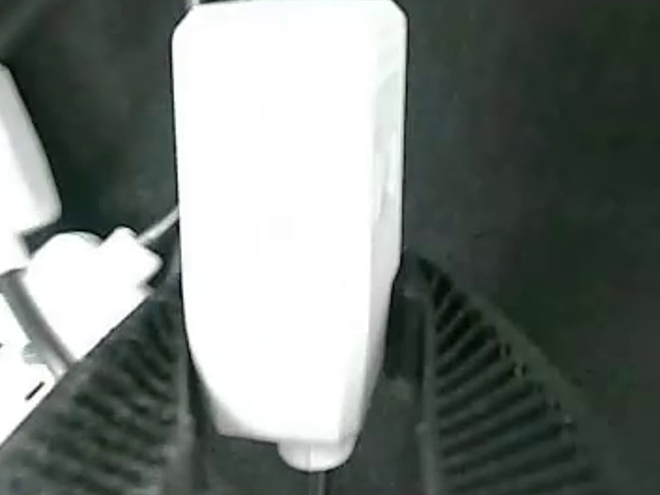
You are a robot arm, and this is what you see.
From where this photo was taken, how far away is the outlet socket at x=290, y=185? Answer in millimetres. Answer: 102 millimetres
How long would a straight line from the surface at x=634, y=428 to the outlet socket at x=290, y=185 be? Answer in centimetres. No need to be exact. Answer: 13 centimetres
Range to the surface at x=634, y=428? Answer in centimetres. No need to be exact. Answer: 20 centimetres
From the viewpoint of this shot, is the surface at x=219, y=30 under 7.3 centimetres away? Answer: No
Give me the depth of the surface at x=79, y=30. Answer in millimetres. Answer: 191 millimetres
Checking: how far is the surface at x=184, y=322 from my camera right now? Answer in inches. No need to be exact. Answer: 5 inches
